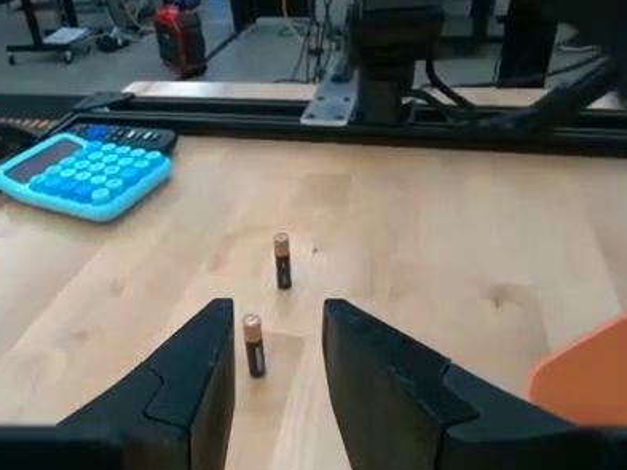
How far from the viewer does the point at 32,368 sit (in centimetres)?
30.6

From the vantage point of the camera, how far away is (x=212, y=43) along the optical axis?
392.7 cm

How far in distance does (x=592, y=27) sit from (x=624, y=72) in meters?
0.020

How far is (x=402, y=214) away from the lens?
1.475 feet

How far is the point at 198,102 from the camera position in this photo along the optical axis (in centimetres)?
63.2

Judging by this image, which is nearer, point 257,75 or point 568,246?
point 568,246

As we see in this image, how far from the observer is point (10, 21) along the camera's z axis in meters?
4.838

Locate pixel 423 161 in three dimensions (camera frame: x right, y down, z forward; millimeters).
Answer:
(105, -72, 525)

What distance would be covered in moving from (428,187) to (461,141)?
3.48 inches

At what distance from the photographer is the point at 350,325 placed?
0.302 ft

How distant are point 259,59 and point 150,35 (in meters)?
1.353

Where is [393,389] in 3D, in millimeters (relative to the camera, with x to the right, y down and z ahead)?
(11, 21, 73)

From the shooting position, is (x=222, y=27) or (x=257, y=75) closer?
(x=257, y=75)

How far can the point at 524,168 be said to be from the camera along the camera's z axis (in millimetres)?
511

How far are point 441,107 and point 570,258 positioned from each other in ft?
0.732

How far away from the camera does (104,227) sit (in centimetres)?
43.7

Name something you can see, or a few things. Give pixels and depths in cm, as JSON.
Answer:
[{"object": "battery", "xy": [254, 346], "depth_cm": 29.2}]

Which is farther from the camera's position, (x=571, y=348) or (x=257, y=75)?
(x=257, y=75)
